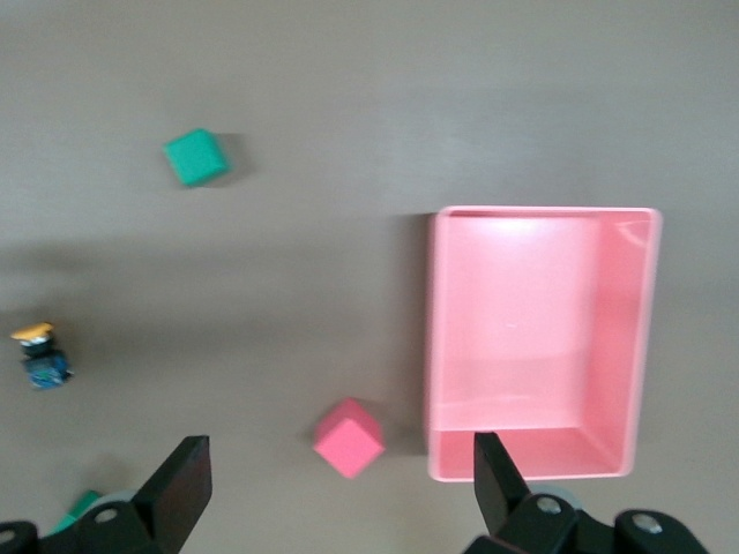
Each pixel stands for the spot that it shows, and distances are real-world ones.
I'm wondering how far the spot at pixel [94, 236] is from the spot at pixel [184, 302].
The spot at pixel [184, 302] and the spot at pixel [94, 236] are 13.7 centimetres apart.
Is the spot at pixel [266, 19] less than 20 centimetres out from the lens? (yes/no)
no
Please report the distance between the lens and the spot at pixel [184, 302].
The distance from the camera to the spot at pixel [184, 302] is 57.4 centimetres.
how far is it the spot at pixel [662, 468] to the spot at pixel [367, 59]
The direct distance between the spot at pixel [662, 468] and the spot at pixel [367, 59] works out to 69.7 centimetres.
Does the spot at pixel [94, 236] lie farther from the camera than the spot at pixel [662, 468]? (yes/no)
no
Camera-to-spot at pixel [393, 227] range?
The depth of the spot at pixel [393, 227] is 56.7 centimetres.
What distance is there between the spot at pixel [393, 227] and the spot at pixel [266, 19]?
The real-world distance between the spot at pixel [393, 227] and the spot at pixel [266, 19] is approximately 28.7 centimetres.
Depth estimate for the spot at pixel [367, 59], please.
In this image, the depth of the spot at pixel [367, 59] is roughly 53.0 centimetres.
